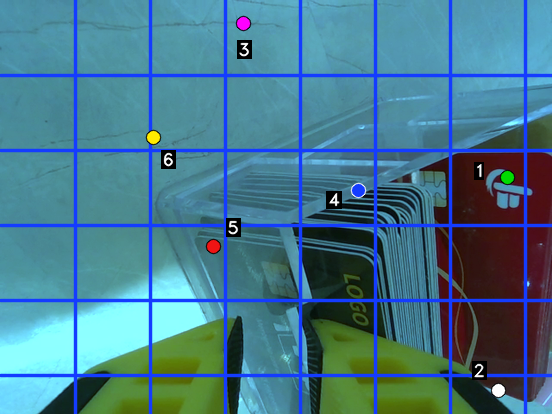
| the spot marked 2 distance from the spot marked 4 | 9.7 centimetres |
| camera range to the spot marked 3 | 10.1 centimetres |
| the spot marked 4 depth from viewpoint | 7.6 centimetres |
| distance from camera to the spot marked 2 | 11.5 centimetres |
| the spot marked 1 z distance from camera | 8.2 centimetres |
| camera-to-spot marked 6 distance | 9.7 centimetres |
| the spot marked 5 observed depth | 9.6 centimetres |
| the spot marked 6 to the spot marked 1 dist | 9.3 centimetres |
